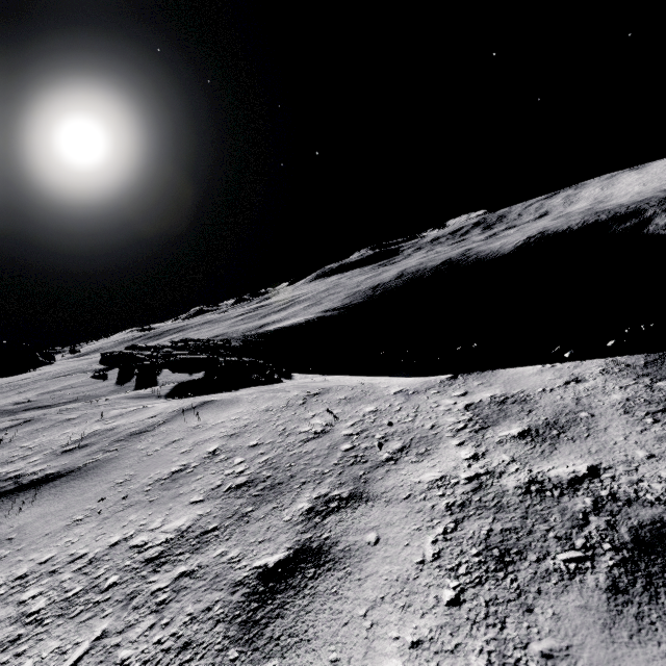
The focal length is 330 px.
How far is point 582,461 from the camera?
1373 millimetres

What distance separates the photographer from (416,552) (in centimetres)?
112

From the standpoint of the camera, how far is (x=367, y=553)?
1174mm

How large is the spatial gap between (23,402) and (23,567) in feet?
42.3

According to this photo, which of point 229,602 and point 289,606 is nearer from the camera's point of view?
point 289,606

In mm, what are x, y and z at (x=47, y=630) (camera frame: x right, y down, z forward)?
(-1027, 1068, 1197)

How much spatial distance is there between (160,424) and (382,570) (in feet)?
10.3

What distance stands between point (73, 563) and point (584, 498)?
7.25ft

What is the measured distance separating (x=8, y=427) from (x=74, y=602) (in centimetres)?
615

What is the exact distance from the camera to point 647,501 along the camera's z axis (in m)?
1.09

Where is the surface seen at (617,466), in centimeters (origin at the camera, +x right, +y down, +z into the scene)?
(110, 52, 129)

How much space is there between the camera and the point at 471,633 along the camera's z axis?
0.83 m

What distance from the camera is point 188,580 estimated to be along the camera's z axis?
4.16 feet

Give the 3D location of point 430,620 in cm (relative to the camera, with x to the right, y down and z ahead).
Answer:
(26, 76, 88)

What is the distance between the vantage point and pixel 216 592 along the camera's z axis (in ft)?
3.84

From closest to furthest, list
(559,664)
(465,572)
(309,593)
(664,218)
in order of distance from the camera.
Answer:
(559,664), (465,572), (309,593), (664,218)

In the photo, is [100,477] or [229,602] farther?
[100,477]

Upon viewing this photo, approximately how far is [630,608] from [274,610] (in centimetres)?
95

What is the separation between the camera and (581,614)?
806 mm

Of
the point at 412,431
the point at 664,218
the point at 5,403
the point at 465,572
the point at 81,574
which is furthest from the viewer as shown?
the point at 664,218

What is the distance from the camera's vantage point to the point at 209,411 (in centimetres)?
354

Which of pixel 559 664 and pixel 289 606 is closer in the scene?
pixel 559 664

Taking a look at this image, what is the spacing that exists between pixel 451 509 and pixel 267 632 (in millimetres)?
745
